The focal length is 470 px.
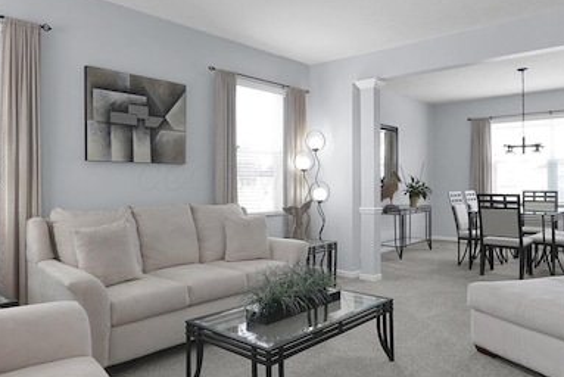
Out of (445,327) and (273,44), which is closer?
(445,327)

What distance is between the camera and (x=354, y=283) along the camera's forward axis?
542cm

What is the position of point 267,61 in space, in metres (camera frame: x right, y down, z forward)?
(-0.19, -1.48, 5.37)

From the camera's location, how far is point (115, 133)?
379 centimetres

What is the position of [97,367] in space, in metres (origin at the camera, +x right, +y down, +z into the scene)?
(-0.73, 0.70, 1.78)

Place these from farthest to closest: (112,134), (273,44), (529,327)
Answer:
(273,44) > (112,134) > (529,327)

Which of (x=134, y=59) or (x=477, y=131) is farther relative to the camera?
(x=477, y=131)

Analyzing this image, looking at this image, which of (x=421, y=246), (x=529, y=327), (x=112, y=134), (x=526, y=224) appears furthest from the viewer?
(x=421, y=246)

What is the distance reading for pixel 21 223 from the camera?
3131 millimetres

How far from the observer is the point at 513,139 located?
28.5 feet

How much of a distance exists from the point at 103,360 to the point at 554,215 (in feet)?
17.5

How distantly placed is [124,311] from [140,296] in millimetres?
141

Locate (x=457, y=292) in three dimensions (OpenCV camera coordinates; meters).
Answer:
(1.75, 1.05, 5.02)

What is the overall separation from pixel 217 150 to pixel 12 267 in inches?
86.2

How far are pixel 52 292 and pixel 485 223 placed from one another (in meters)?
5.09

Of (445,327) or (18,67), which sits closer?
(18,67)

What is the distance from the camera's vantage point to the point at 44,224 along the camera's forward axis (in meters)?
3.10

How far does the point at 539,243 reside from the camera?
19.8 feet

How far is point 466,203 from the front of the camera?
719 centimetres

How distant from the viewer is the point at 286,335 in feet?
7.42

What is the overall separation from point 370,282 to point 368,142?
63.5 inches

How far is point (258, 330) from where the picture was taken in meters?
2.36

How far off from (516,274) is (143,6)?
5295mm
